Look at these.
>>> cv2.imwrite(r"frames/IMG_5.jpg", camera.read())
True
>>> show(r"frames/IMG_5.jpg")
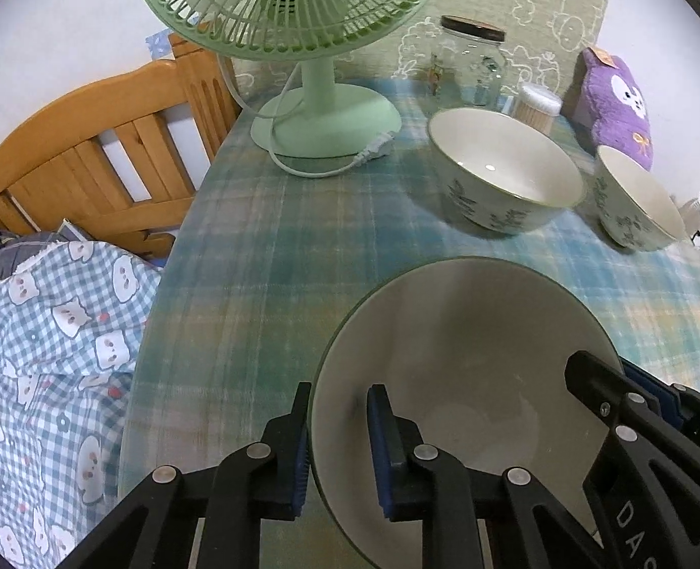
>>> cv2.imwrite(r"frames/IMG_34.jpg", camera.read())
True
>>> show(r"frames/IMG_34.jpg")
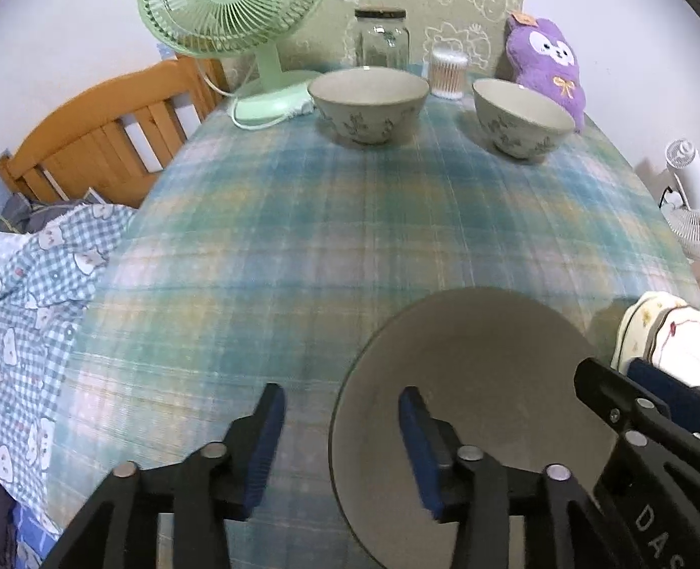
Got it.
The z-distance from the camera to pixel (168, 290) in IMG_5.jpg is 20.2 cm.
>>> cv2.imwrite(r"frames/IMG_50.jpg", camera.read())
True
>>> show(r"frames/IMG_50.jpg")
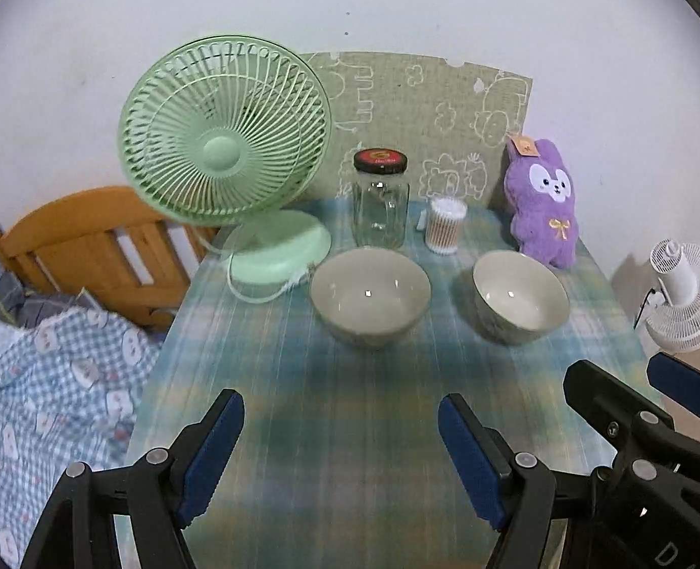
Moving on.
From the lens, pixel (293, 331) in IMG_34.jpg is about 20.1 cm away.
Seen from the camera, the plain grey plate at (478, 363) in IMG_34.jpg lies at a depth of 12.3 cm.
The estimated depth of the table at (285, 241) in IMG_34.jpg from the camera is 24.4 cm.
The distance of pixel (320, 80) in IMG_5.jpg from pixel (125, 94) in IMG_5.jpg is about 32.9 cm.
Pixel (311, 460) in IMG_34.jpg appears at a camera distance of 15.5 cm.
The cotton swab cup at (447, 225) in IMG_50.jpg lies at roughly 42.3 cm from the camera.
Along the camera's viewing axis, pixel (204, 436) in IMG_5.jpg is 14.8 cm out.
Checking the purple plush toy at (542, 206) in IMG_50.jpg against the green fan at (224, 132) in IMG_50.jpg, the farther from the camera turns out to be the purple plush toy.
